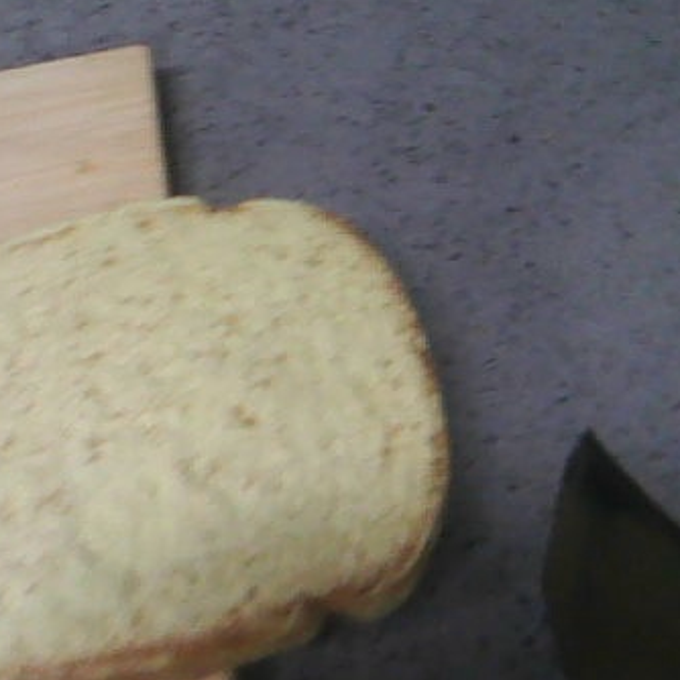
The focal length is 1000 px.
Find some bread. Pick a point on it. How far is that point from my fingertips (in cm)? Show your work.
Where the fingertips would meet: pixel (224, 561), depth ≈ 11.7 cm
Bread: pixel (149, 426), depth ≈ 23.5 cm
Forward = object depth − fingertip depth = 23.5 − 11.7 = 11.8 cm
Right of the fingertips ≈ -1.5 cm
Down from the fingertips ≈ 0.1 cm
Total distance = √(forward² + right² + down²) = √(11.8² + (-1.5)² + 0.1²) = 11.9 cm
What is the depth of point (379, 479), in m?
0.223
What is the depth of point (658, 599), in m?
0.091
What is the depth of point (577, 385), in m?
0.264
